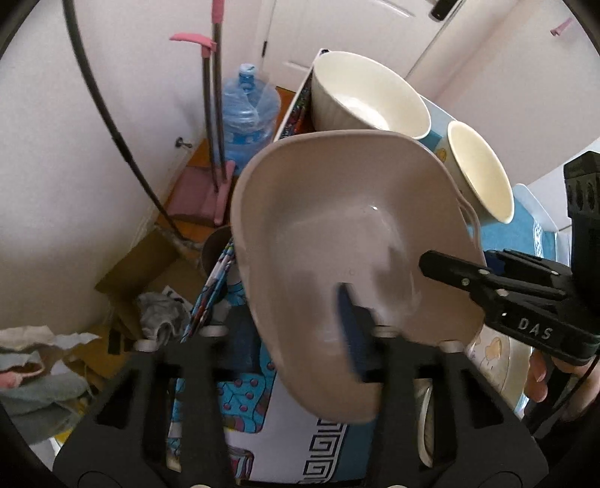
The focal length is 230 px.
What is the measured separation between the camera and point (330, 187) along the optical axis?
147 mm

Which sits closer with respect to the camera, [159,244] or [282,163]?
[282,163]

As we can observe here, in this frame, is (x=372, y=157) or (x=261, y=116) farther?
(x=261, y=116)

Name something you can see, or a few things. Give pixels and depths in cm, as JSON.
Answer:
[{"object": "beige square handled bowl", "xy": [348, 240], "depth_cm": 16.3}]

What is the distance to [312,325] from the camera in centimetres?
13.7

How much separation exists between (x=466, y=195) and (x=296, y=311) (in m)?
0.183

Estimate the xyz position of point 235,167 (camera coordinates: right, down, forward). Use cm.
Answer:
(-25.6, -26.7, 88.3)

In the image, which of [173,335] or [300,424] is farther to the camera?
[173,335]

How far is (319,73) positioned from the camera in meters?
0.171

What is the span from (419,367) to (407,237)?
12.2cm

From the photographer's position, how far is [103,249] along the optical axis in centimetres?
53.8

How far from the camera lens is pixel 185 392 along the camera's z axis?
5.0 cm

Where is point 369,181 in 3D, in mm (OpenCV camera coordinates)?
(50, -38, 155)

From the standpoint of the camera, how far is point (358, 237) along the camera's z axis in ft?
0.544

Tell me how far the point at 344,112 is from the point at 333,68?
79 millimetres

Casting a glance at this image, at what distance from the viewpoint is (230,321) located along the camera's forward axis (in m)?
0.089

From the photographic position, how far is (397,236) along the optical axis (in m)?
0.171

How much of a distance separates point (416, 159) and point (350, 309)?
0.113m
